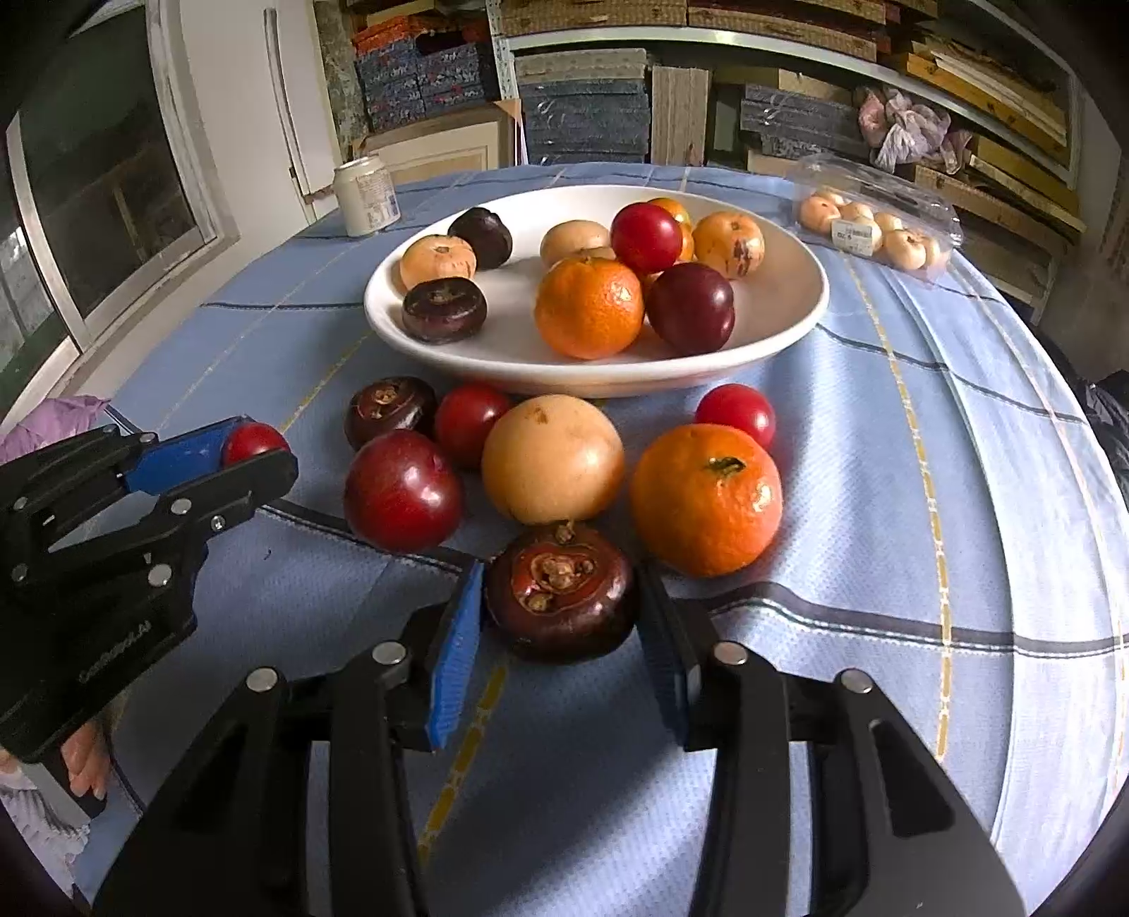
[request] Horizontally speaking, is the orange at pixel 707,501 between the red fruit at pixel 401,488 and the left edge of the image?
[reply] No.
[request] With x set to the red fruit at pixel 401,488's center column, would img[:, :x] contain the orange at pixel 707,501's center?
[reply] No.
